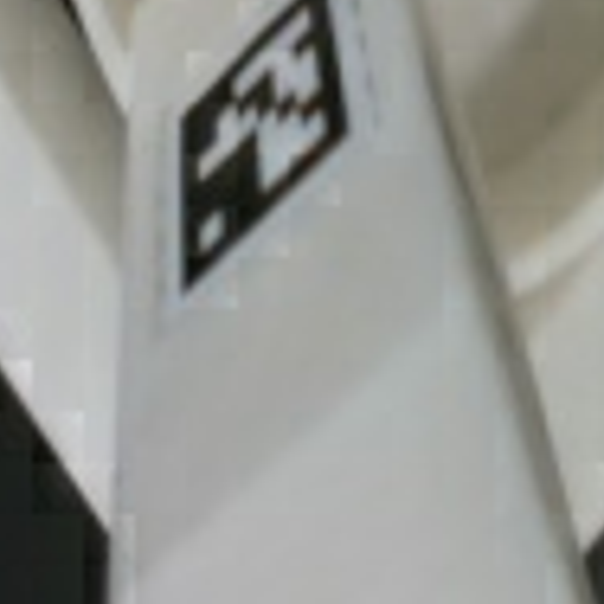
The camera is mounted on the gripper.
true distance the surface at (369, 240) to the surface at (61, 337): 7.4 cm
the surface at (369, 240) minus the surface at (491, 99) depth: -7.1 cm
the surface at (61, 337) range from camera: 15.1 cm
